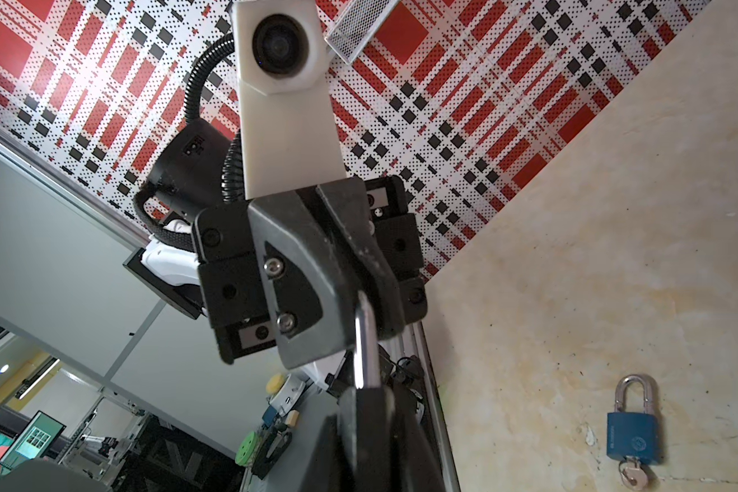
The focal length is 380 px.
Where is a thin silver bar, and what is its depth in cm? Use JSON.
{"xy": [368, 362], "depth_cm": 8.7}
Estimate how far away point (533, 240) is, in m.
0.588
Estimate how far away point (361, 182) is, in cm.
16.0
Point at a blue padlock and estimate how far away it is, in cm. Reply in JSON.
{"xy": [633, 441], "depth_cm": 31.3}
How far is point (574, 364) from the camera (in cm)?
41.0
